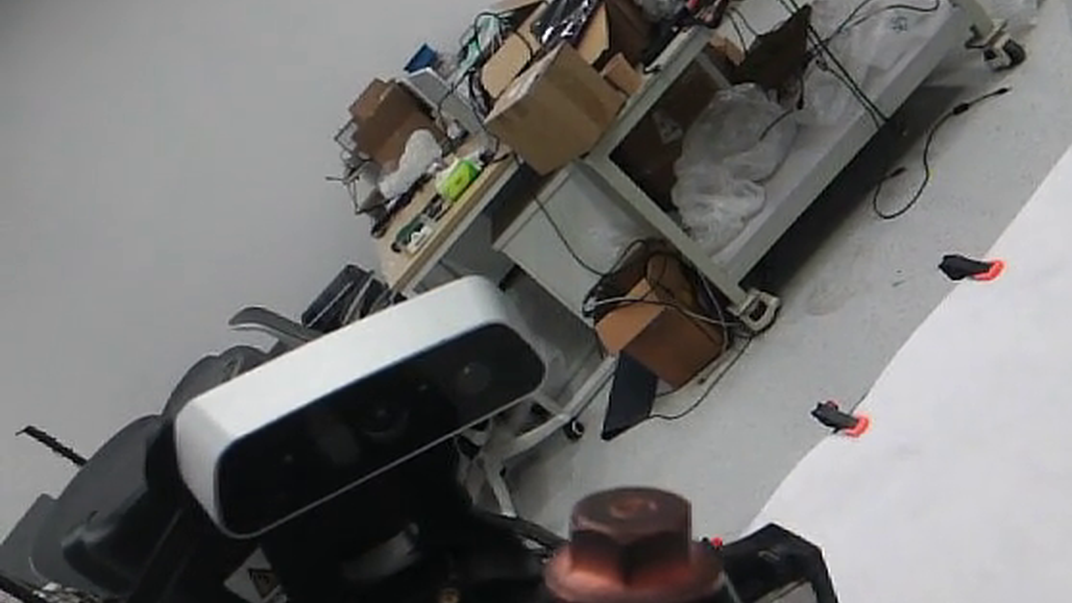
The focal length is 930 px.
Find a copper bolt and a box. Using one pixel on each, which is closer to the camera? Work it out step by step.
Copper bolt: pixel (629, 557), depth ≈ 9.8 cm
Box: pixel (558, 110), depth ≈ 207.0 cm
Comparison: 9.8 < 207.0
Answer: copper bolt
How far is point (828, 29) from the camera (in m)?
2.426
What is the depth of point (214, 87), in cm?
338.7
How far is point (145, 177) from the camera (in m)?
3.401
